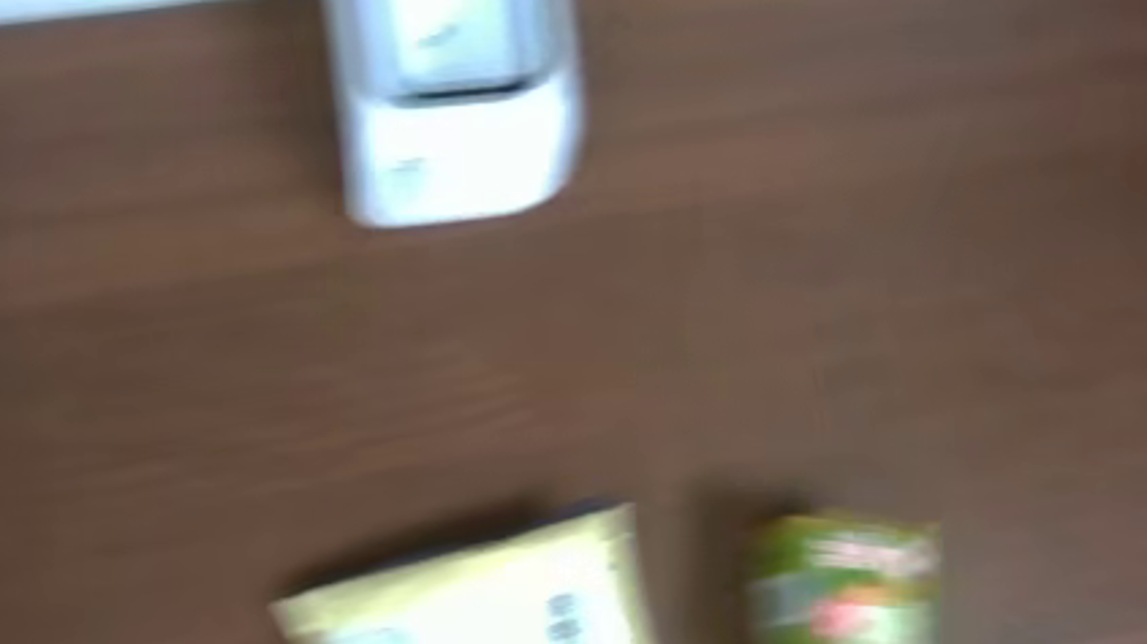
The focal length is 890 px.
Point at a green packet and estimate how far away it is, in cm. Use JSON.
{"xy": [846, 571], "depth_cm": 34.8}
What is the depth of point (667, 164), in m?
0.444
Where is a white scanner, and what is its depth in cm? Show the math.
Location: (452, 23)
Opposite edges: (336, 72), (576, 47)
Span in the image = sqrt((576 - 336)^2 + (72 - 47)^2) = 241 px
Actual span: about 10.2 cm
Depth = focal length * actual span / span in the image = 890 * 10.2 / 241 = 37.7 cm
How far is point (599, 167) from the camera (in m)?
0.440
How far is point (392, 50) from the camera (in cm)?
36.3
